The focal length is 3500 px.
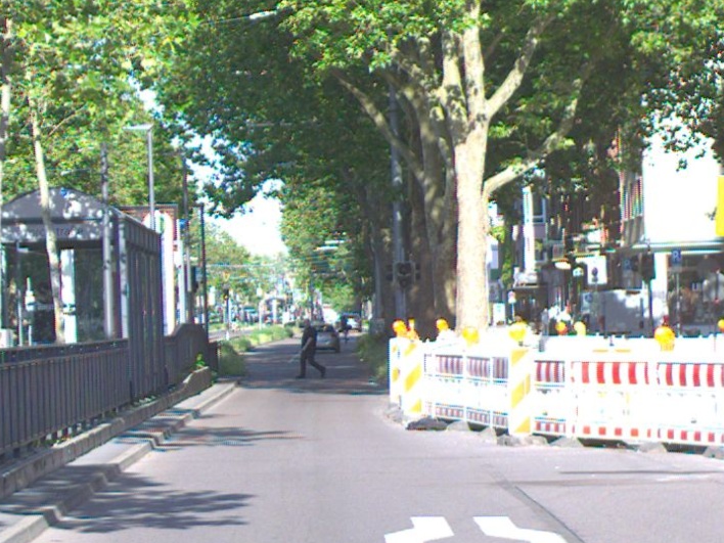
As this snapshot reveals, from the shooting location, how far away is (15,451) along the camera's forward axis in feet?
89.6

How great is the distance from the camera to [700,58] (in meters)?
69.5

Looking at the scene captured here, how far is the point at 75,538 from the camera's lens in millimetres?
23384

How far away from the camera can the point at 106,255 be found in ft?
159

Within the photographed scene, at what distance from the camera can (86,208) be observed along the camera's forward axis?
143ft

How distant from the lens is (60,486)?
27.9m

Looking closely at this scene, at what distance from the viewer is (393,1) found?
6012 centimetres
